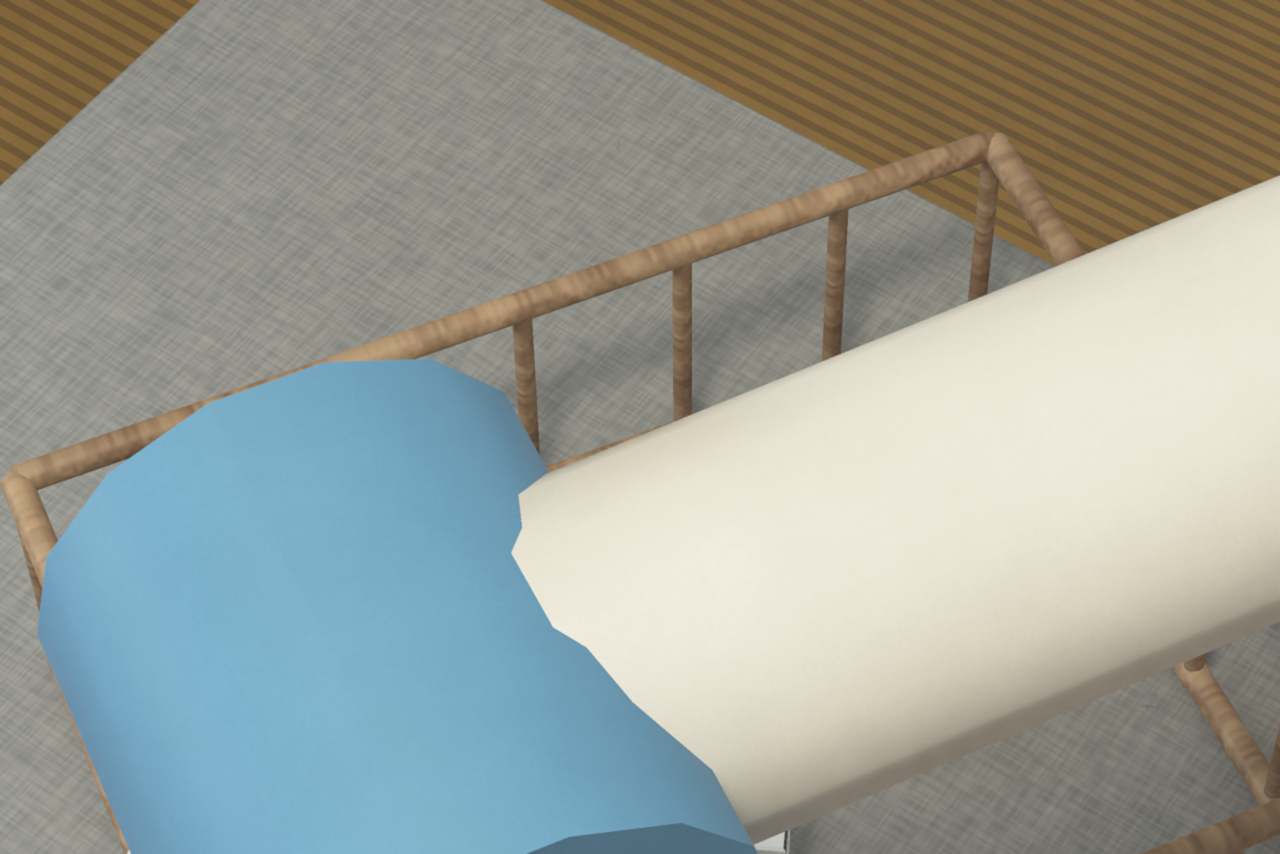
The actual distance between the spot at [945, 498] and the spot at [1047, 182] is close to 1795 mm.
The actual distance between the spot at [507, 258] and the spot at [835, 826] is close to 237 mm.
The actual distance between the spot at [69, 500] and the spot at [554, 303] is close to 181 mm.
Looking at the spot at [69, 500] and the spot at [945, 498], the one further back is the spot at [69, 500].
